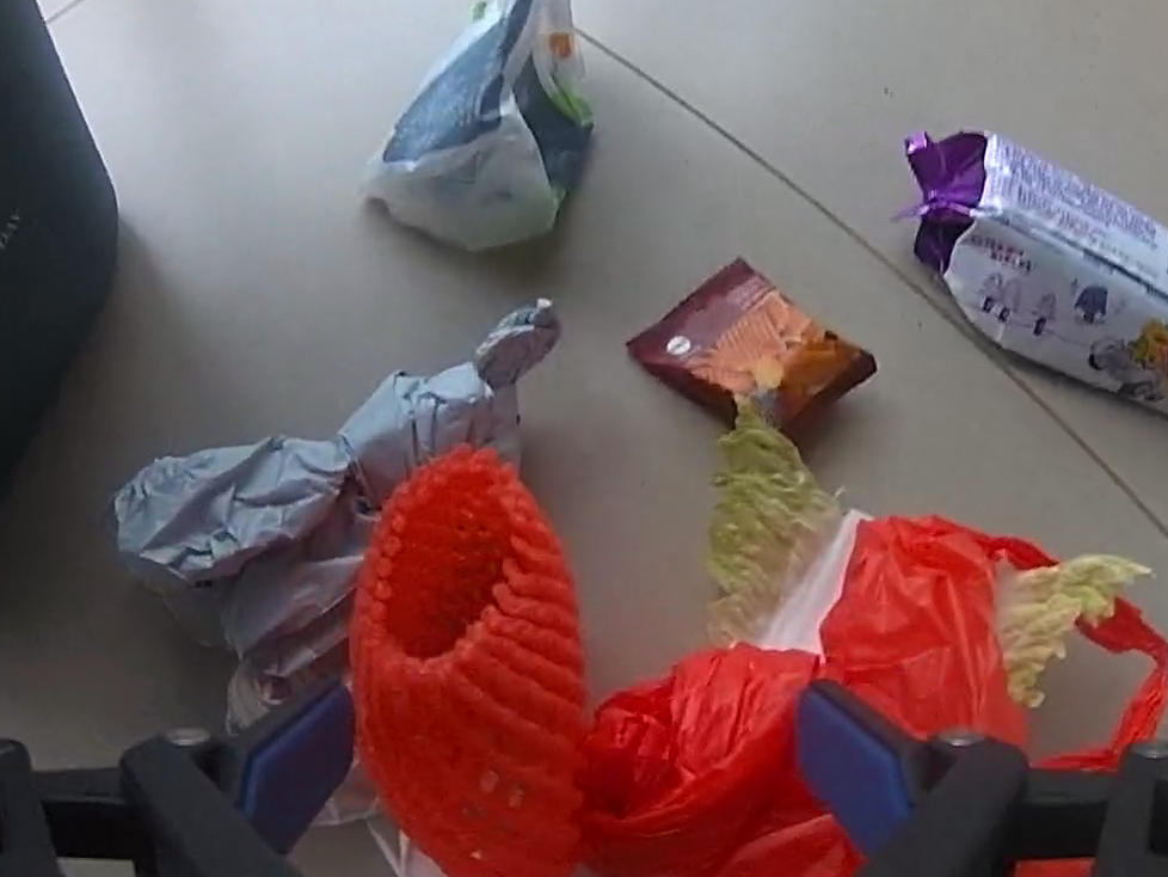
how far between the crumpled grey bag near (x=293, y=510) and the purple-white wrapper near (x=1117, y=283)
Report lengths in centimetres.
About 27.3 cm.

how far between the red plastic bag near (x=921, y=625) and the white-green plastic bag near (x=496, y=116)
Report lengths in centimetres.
About 17.7 cm.

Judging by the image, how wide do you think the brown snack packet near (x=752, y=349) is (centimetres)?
About 5.9 cm.

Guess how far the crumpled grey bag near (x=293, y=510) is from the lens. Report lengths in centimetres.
About 20.8 cm.

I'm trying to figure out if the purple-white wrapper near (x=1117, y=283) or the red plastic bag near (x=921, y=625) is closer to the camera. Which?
The red plastic bag.

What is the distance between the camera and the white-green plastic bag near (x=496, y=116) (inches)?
About 9.4 in.

